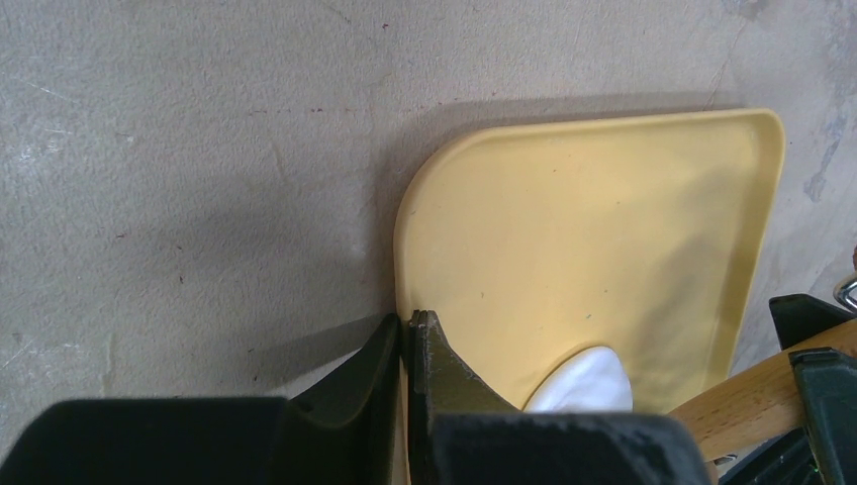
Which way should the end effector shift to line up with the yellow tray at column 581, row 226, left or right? Right
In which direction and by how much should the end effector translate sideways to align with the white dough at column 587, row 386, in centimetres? 8.4 cm right
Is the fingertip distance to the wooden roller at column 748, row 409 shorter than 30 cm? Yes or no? Yes
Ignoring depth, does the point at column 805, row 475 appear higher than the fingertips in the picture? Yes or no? No
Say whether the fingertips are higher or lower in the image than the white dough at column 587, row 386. Higher
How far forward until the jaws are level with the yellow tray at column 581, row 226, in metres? 0.047 m
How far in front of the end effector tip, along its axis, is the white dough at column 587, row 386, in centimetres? 1.1 cm
